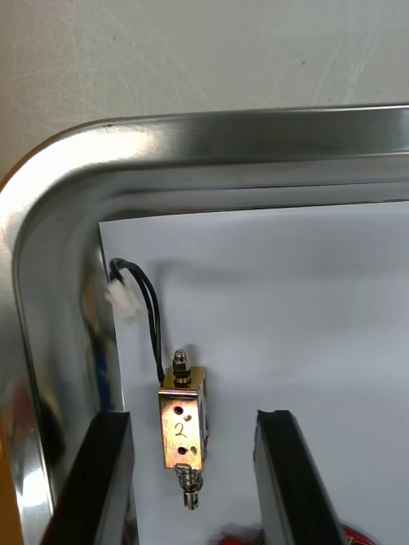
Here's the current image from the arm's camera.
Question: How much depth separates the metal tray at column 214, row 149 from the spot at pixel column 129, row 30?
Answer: About 0.023m.

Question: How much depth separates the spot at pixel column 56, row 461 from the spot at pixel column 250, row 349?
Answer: About 0.023m.

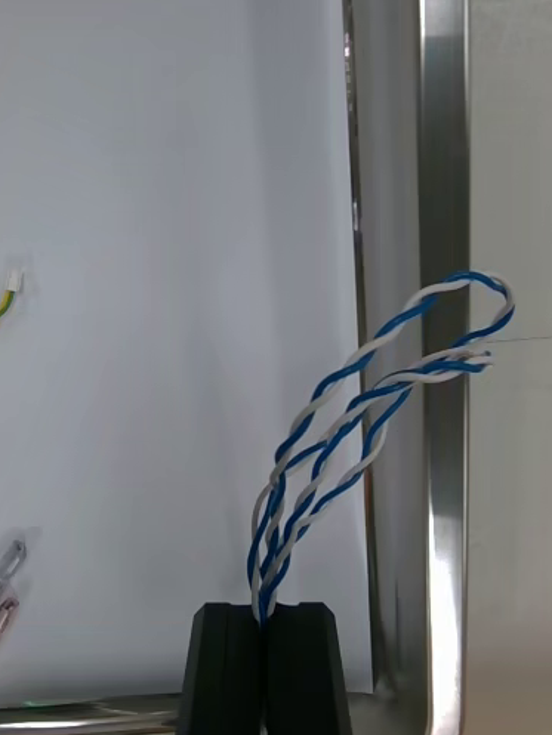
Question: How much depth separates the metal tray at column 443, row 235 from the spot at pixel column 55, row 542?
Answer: About 0.055m.

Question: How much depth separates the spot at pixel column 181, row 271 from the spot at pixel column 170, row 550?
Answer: About 0.028m.

